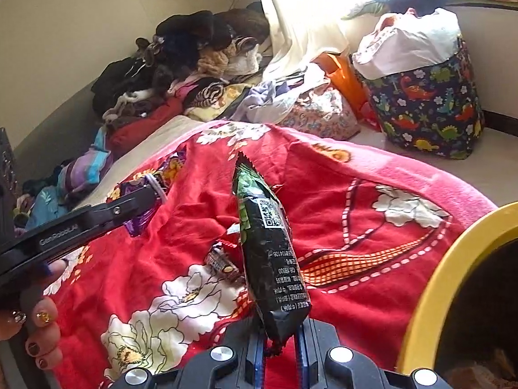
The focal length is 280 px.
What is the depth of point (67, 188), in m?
1.029
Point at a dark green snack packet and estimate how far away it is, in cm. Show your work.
Pixel: (269, 248)
Edges: (242, 258), (292, 245)
Size in the image = sqrt((292 - 242)**2 + (258 - 245)**2) = 52 px
True size ~ 1.8 cm
Depth = focal length * true size / size in the image = 280 * 1.8 / 52 = 9.7 cm
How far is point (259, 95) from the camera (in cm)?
133.0
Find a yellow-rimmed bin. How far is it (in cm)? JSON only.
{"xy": [431, 297], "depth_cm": 13.3}
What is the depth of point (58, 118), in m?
1.497
